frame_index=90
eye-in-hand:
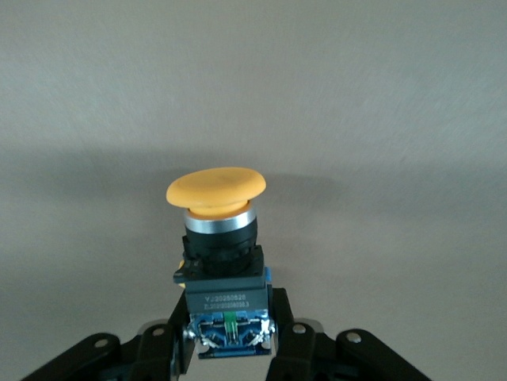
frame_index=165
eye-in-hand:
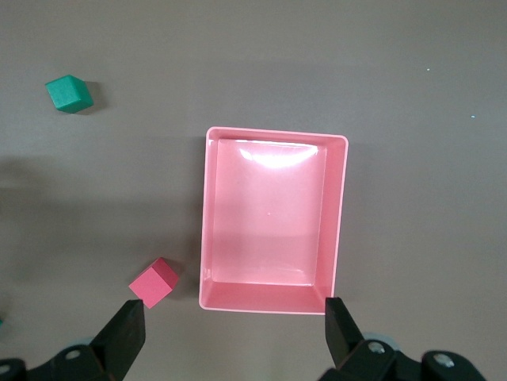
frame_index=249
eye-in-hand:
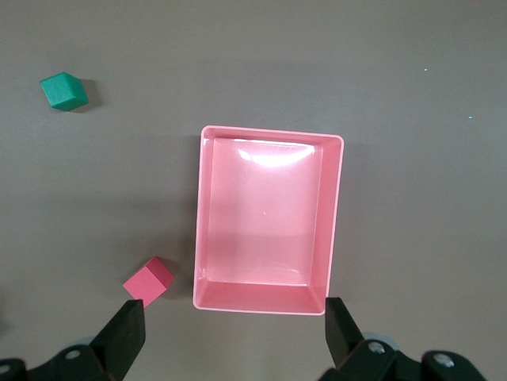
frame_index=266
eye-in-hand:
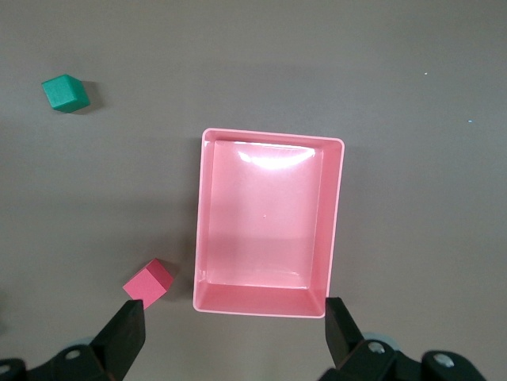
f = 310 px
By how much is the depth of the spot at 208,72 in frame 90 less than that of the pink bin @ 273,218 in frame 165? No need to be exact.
449 millimeters
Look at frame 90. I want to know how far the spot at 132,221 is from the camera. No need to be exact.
197 millimeters
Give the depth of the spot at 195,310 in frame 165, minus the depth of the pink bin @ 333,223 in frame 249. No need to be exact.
107 millimeters
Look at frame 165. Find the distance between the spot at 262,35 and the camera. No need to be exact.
587 millimeters
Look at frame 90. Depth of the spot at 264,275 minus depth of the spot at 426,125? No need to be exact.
-49 millimeters
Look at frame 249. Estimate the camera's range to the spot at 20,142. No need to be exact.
597 millimeters
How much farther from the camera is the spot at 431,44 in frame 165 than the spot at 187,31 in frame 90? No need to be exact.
419 millimeters
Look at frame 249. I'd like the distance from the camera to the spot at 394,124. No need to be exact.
608 millimeters
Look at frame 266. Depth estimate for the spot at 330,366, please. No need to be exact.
663 millimeters
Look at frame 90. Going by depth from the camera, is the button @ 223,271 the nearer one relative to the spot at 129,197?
Yep
